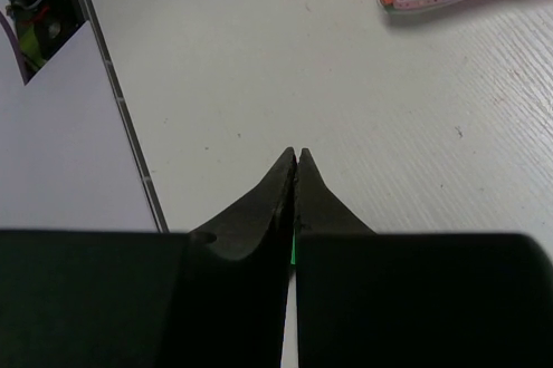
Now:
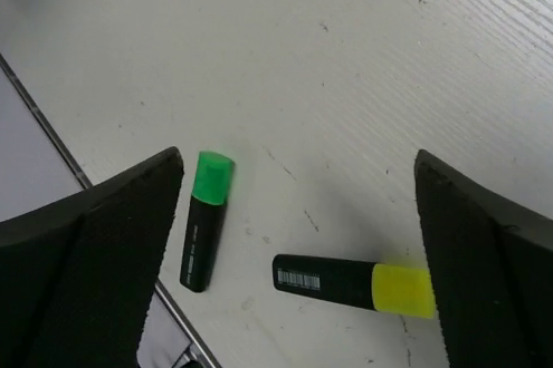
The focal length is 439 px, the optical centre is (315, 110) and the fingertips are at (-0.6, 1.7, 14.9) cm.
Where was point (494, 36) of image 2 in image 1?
out of view
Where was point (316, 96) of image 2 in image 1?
[431, 194]
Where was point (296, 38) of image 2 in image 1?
[426, 132]
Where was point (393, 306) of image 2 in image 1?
out of view
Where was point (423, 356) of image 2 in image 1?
out of view
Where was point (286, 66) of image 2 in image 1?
[407, 154]
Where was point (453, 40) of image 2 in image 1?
out of view
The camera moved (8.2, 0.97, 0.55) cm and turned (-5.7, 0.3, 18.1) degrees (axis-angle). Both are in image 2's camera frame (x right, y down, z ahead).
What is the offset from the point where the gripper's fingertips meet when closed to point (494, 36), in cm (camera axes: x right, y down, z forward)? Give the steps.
In image 1: out of view, so can't triangulate
Estimated depth ≈ 22.9 cm
Right of the camera = (x - centre x) * depth / focal length = (494 - 315) * 22.9 / 439 = 9.3 cm
Down from the camera = (y - centre y) * depth / focal length = (36 - 110) * 22.9 / 439 = -3.9 cm
Offset = (right, down, depth) - fingertips = (9.3, -3.9, 22.9) - (-0.6, 1.7, 14.9) = (9.9, -5.6, 8.0) cm
Would the fingertips close on that exact spot? no
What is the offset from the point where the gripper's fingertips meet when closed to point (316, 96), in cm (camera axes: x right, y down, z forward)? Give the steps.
In image 1: (431, 194)
Lens distortion: small
Corrected for the turn = (431, 194) rotated by (5.7, -0.3, -18.1) degrees = (441, 111)
Parallax in x = 441 - 316 = 125 px
Pixels from centre = 441 - 315 = 126 px
Depth = (focal length * move right - pixels from centre * move ahead) / parallax = (439 * 8.2 - 126 * 0.55) / 125 = (3599.8 - 69.3) / 125 = 3530.5 / 125 = 28.2 cm
Right of the camera = (x - centre x) * depth / focal length = (316 - 315) * 28.2 / 439 = 0.1 cm
Down from the camera = (y - centre y) * depth / focal length = (96 - 110) * 28.2 / 439 = -0.9 cm
Offset = (right, down, depth) - fingertips = (0.1, -0.9, 28.2) - (-0.6, 1.7, 14.9) = (0.7, -2.6, 13.3) cm
Would the fingertips close on that exact spot? no
